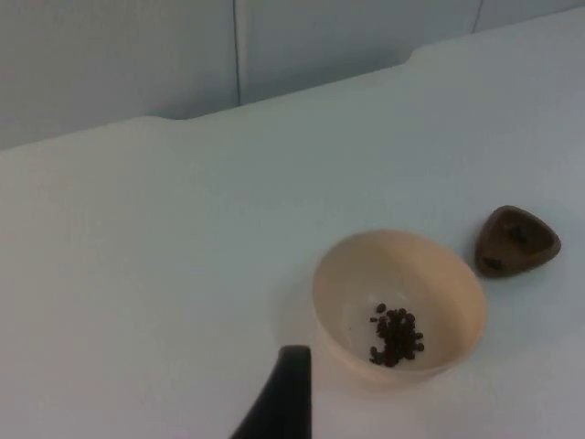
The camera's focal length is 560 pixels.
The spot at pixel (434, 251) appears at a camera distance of 50.4 centimetres.
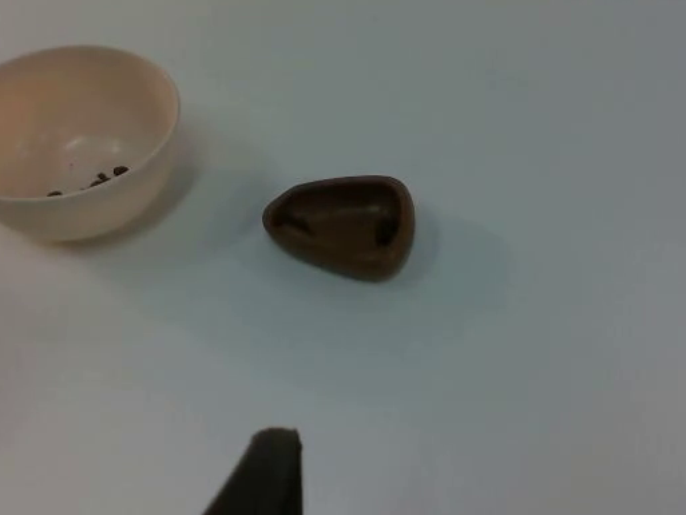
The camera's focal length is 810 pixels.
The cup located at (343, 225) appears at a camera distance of 51.5 centimetres.
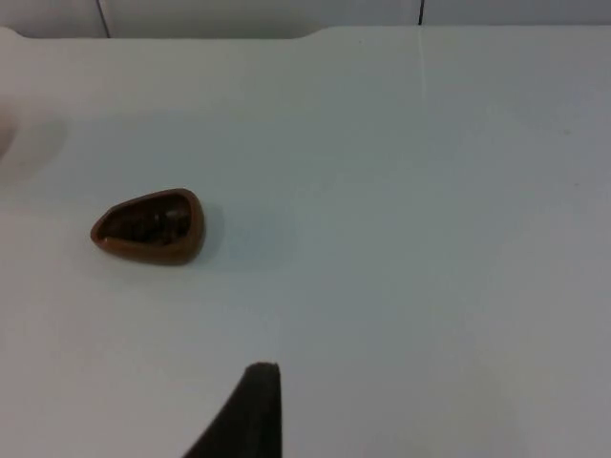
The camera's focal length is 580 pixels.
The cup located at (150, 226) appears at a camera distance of 50.6 centimetres.
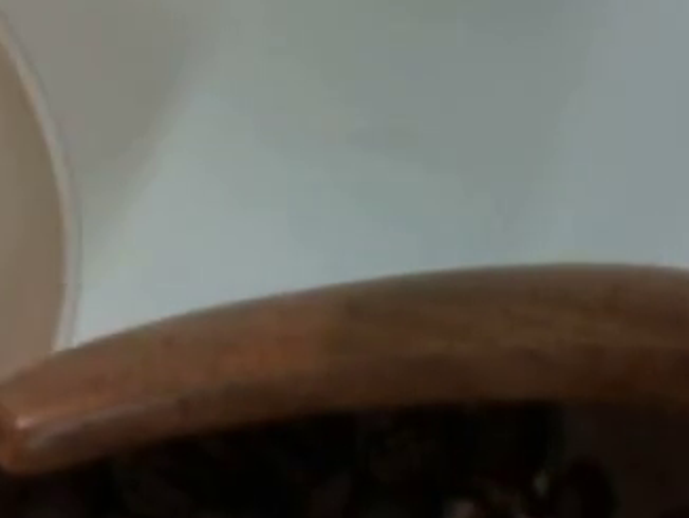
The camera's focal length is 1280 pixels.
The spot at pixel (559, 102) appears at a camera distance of 36.1 centimetres.
